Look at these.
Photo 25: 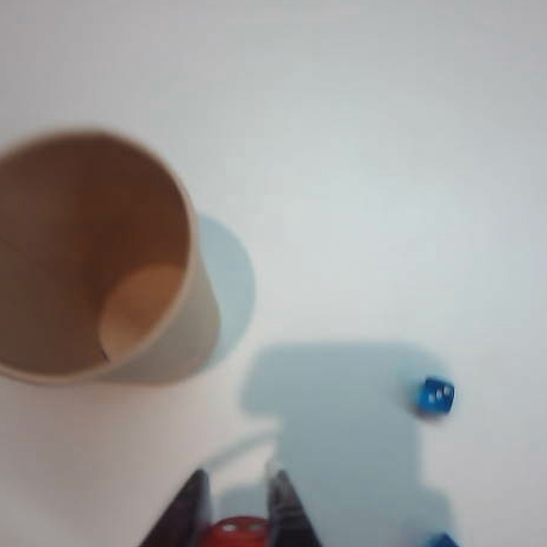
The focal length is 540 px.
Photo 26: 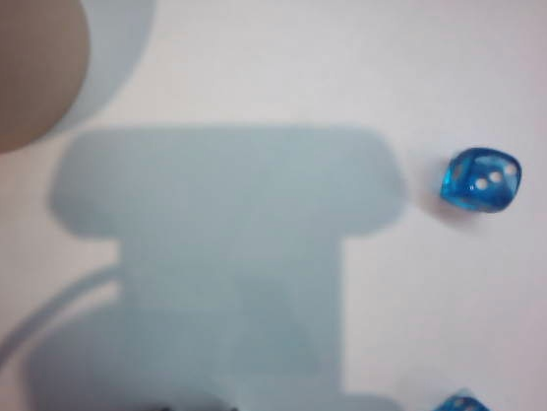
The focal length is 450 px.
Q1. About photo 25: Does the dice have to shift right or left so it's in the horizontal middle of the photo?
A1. left

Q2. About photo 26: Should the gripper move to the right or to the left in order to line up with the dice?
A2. right

